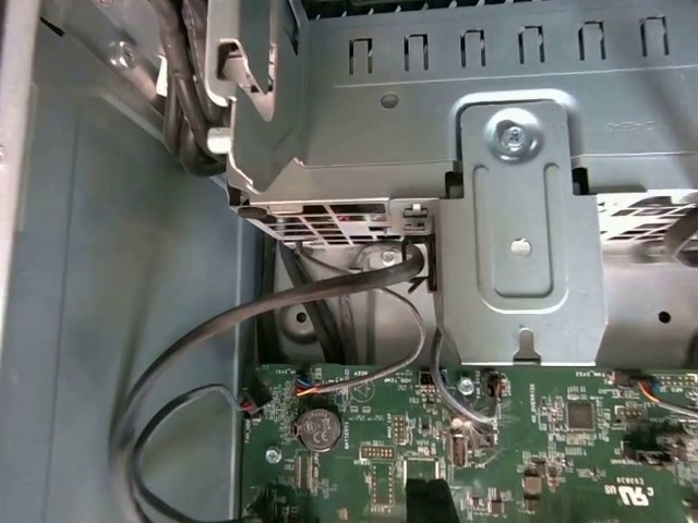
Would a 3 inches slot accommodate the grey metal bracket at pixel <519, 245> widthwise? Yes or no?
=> Yes.
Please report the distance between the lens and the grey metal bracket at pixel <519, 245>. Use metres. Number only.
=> 0.134
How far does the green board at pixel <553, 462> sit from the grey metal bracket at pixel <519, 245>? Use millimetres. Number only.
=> 128
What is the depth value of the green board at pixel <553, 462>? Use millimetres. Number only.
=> 202
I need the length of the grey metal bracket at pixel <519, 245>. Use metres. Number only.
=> 0.081
